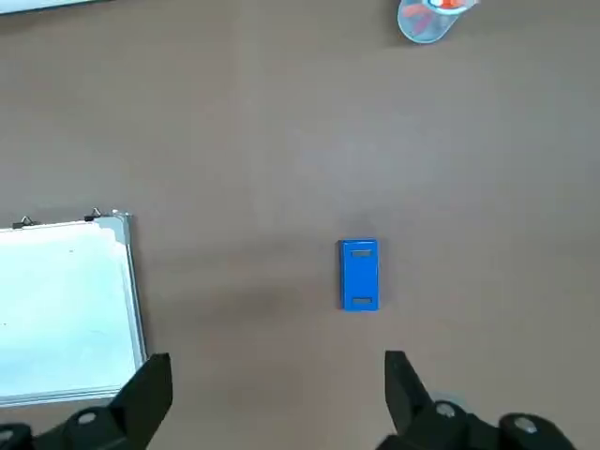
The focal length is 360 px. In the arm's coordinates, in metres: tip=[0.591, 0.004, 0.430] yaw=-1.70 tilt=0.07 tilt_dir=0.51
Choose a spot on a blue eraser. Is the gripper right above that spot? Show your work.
Blue eraser: at (359, 253)
Going straight down, the gripper lands at: (307, 245)
Error right in the image ≈ 0.077 m
Error up in the image ≈ -0.009 m
Image right, in the arm's axes = (cos(yaw), sin(yaw)) = (cos(-1.70), sin(-1.70)) = (-0.129, -0.992)
Image up, in the arm's axes = (-sin(yaw), cos(yaw)) = (0.992, -0.129)
Move = error right × image right + error up × image up = 0.077 × (-0.129, -0.992) + (-0.009) × (0.992, -0.129) = (-0.019, -0.075) m
Target = tip + move = (0.591, 0.004) + (-0.019, -0.075) = (0.572, -0.071) m
Length of the move = √((-0.019)² + (-0.075)²) = 0.077 m
Lined up (within 0.02 m)? 0.077 ≥ 0.02, so no
